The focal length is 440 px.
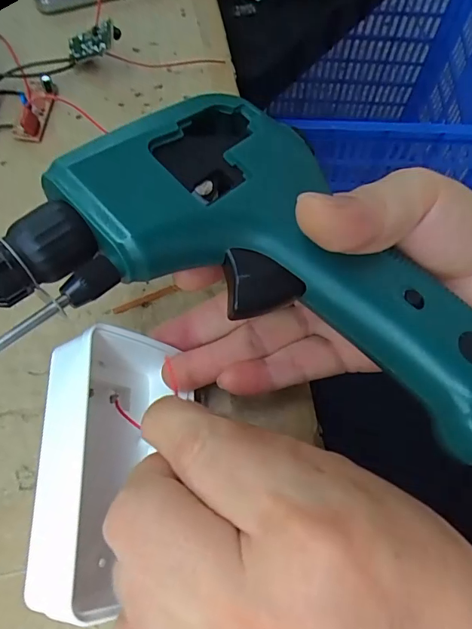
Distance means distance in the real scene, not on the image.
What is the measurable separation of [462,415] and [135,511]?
10.7 centimetres

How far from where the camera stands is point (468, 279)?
0.564 feet

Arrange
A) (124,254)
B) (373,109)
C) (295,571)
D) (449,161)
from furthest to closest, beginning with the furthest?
(373,109), (449,161), (124,254), (295,571)

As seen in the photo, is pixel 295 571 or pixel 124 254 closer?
pixel 295 571

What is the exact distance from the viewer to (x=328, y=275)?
15.9 centimetres

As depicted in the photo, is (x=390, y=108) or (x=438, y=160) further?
(x=390, y=108)

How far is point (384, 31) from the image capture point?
1.112m

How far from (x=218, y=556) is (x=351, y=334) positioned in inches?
3.53

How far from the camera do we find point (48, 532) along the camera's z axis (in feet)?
0.433

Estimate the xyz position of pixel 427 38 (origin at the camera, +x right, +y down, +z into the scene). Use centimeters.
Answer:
(48.0, -69.1, 110.6)

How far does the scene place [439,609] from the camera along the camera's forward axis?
9.8cm

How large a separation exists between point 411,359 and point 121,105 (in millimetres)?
226

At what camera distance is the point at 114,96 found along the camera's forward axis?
0.270m

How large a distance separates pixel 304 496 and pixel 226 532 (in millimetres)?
20

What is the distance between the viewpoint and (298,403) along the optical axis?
0.648 feet

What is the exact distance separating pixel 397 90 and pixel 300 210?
1.346m

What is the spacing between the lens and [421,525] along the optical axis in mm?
106

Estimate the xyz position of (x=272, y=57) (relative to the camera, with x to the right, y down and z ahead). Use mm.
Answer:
(67, -471, 810)

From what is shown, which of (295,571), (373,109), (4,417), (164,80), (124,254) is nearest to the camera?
(295,571)

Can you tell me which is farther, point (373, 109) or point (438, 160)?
point (373, 109)

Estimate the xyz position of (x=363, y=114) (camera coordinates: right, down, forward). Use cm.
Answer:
(38.2, -59.8, 132.1)

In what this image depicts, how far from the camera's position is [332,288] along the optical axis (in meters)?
0.159

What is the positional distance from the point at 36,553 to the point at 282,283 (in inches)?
4.48
